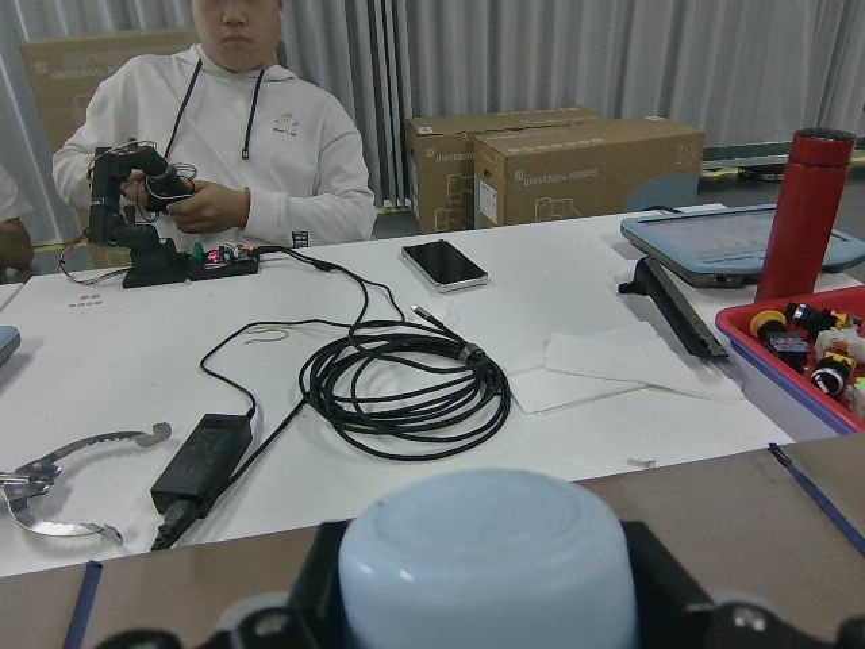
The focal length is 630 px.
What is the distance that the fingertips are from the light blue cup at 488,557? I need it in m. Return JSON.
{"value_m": 0.051}

